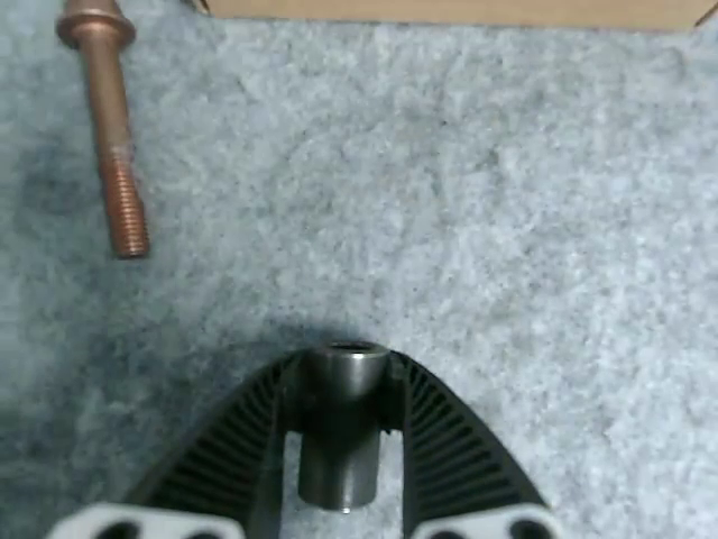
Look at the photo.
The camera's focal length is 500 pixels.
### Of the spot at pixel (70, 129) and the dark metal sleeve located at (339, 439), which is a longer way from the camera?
spot at pixel (70, 129)

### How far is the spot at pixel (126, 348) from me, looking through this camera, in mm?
134

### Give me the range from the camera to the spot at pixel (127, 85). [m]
0.147

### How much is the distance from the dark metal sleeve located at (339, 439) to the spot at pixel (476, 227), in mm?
67

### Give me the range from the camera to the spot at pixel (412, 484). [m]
0.083

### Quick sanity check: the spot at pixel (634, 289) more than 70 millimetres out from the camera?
yes

